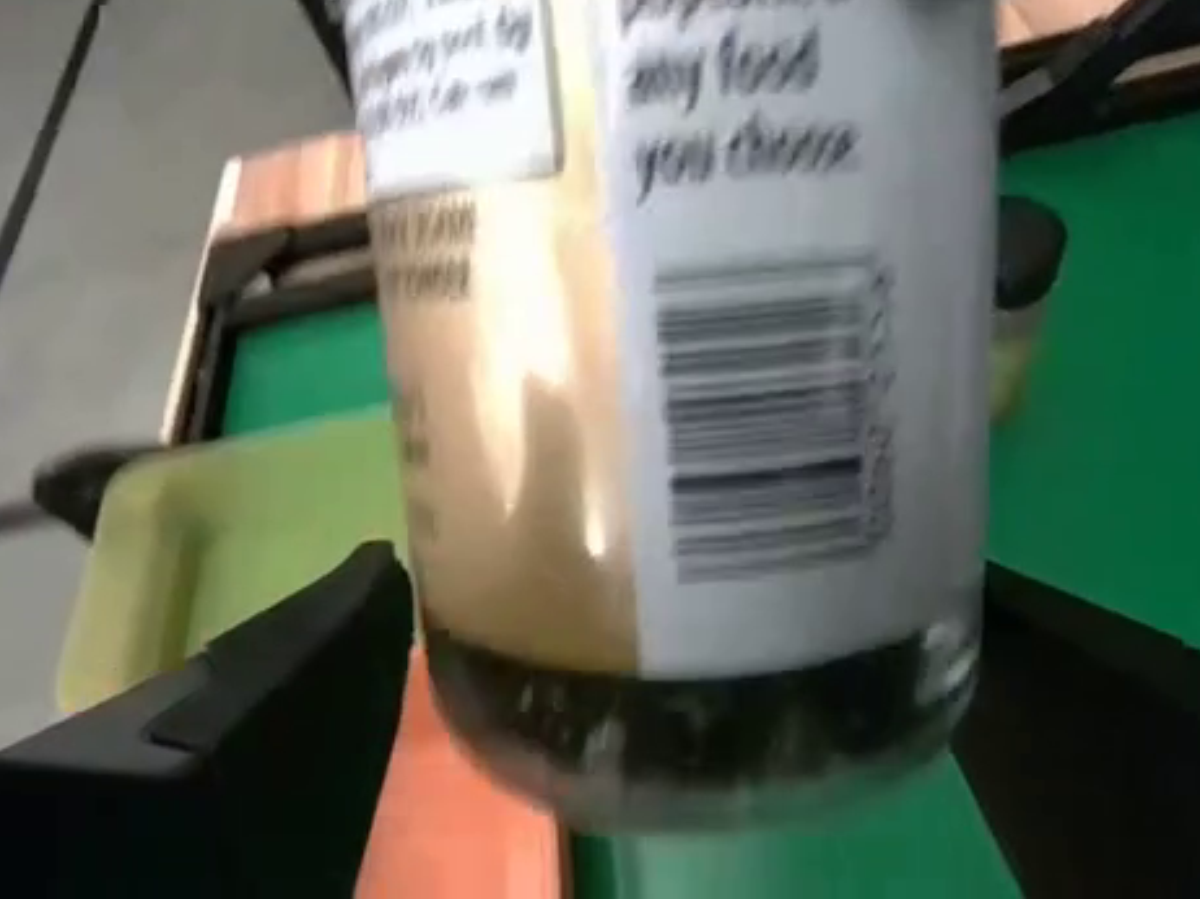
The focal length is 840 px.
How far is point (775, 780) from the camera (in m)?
0.07
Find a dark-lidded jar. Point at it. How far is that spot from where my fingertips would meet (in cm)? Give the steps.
Where the fingertips would meet: pixel (660, 586), depth ~ 11.0 cm
Dark-lidded jar: pixel (681, 141), depth ~ 5.9 cm
Forward = object depth - fingertip depth = 5.9 - 11.0 = -5.1 cm
Right of the fingertips ~ -0.3 cm
Down from the fingertips ~ -4.0 cm
Straight-line distance = sqrt(forward**2 + right**2 + down**2) = sqrt((-5.1)**2 + (-0.3)**2 + (-4.0)**2) = 6.5 cm
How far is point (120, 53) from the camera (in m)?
2.68
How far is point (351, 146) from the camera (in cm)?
62.9
